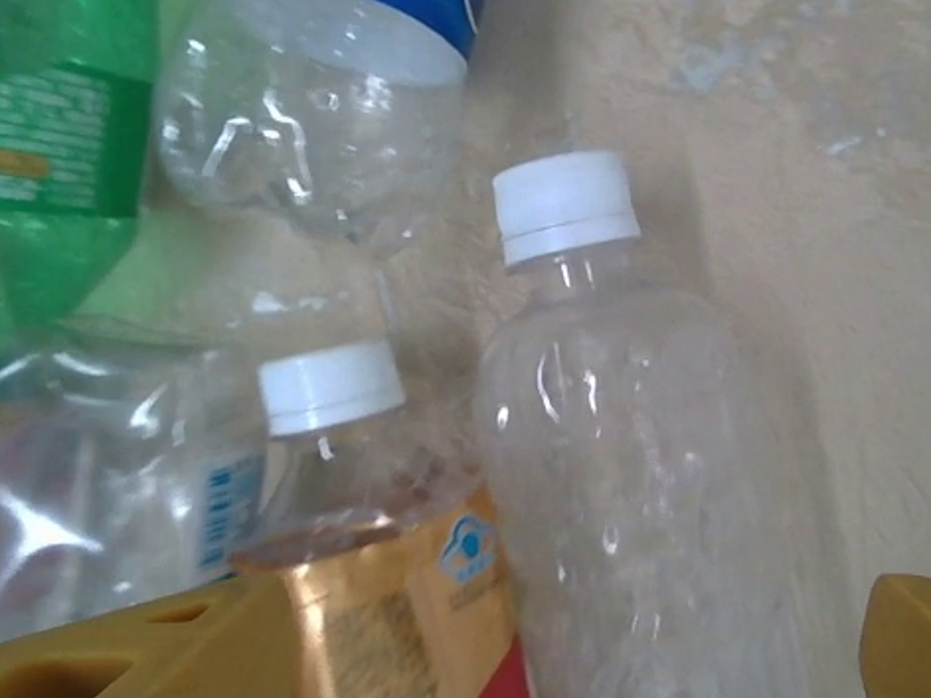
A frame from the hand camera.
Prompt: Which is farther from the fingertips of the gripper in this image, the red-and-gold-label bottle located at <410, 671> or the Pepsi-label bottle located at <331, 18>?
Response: Pepsi-label bottle

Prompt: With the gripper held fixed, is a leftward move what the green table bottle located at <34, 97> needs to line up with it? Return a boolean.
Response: False

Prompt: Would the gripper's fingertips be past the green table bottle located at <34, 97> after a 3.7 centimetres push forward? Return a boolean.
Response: False

